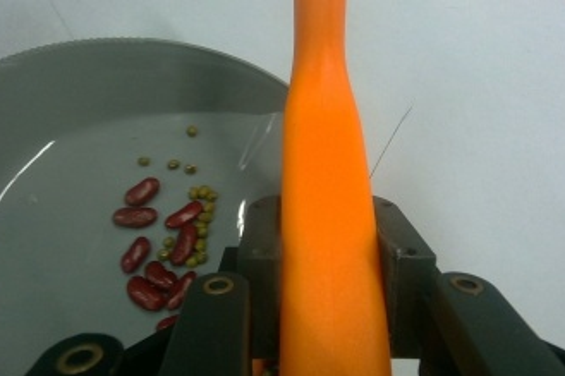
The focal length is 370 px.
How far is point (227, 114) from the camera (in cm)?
19.1
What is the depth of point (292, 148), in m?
0.10
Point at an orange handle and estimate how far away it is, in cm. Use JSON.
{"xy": [334, 340], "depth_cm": 7.3}
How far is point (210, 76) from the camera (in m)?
0.18
